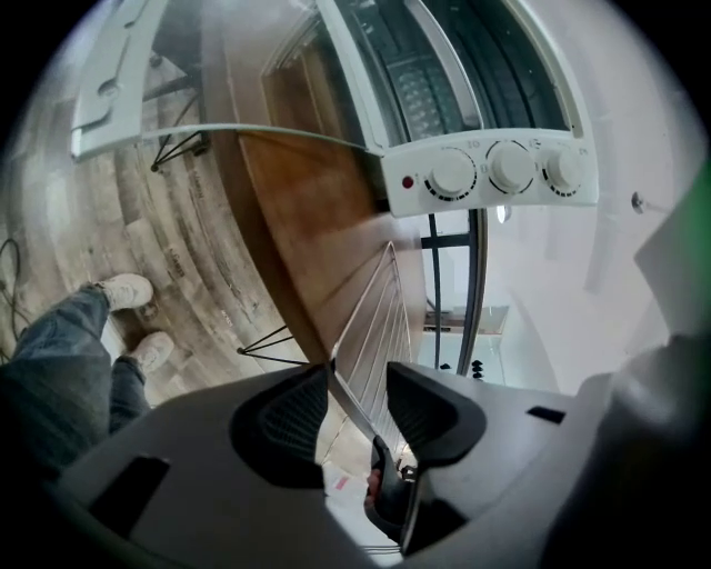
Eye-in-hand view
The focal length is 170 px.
The estimated depth of the point at <214, 333> from the camera is fifty-seven centimetres.
Depth-wise, the point at <371, 366> exceeds the point at <427, 181> by three centimetres.
The distance between the lens and the point at <471, 396> is five centimetres.
